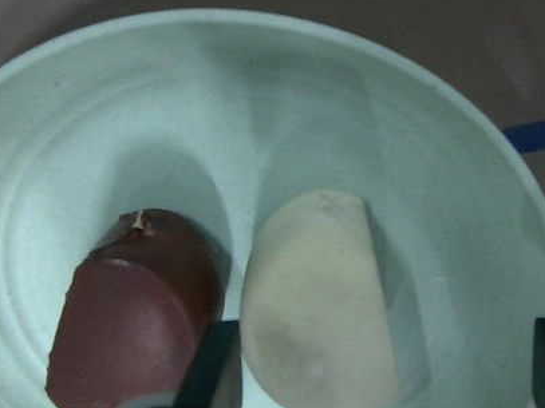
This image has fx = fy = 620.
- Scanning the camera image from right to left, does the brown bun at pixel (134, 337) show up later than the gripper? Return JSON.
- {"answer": "yes"}
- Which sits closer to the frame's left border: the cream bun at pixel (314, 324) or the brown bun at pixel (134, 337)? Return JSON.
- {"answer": "the brown bun"}
